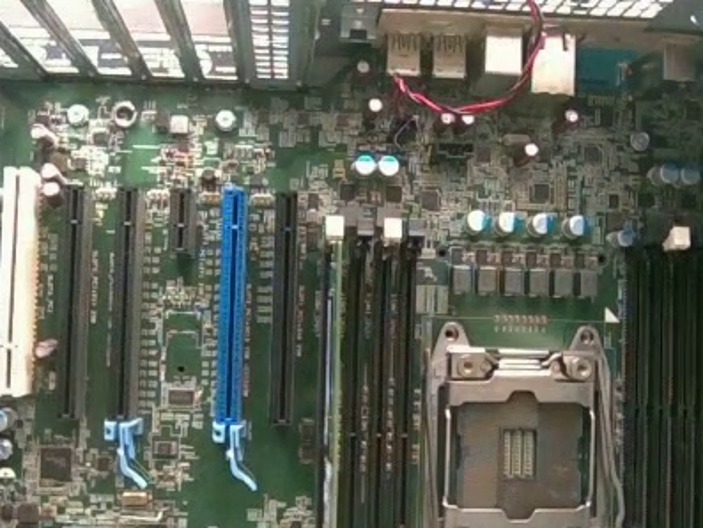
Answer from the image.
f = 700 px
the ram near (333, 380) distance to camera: 25.1 cm
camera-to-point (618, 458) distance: 28.5 cm
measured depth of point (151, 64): 26.3 cm
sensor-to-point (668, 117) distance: 30.0 cm
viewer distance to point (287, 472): 27.1 cm
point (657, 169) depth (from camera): 29.2 cm
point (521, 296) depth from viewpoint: 28.7 cm
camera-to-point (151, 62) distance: 26.1 cm
